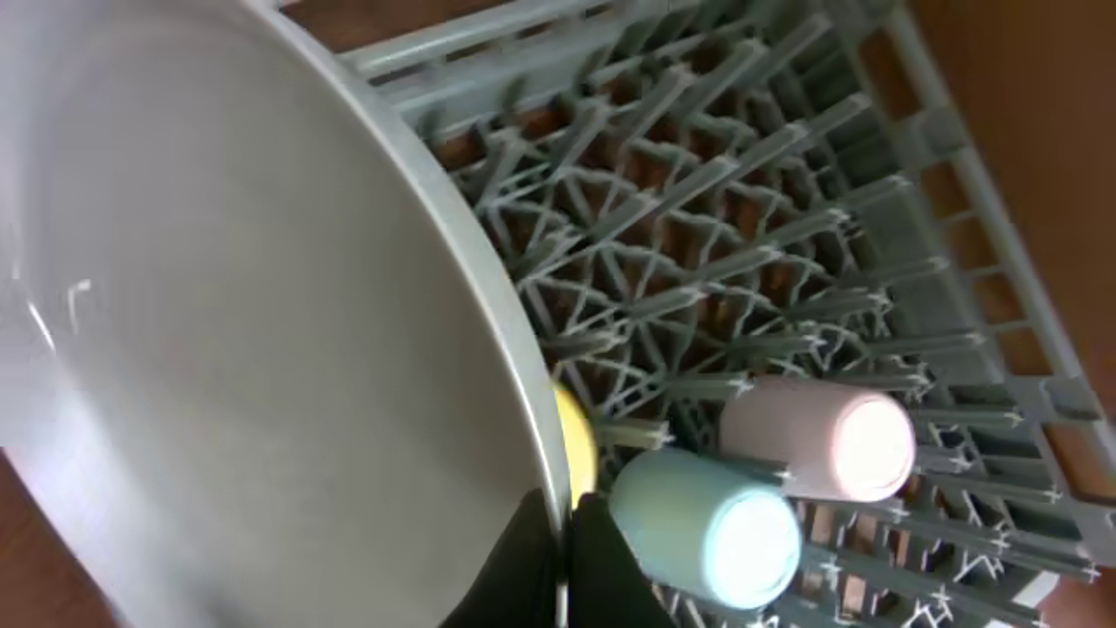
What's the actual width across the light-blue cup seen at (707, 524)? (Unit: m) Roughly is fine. 0.06 m
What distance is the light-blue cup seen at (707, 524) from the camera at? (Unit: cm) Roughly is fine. 26 cm
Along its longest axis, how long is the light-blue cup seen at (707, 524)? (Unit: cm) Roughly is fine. 10 cm
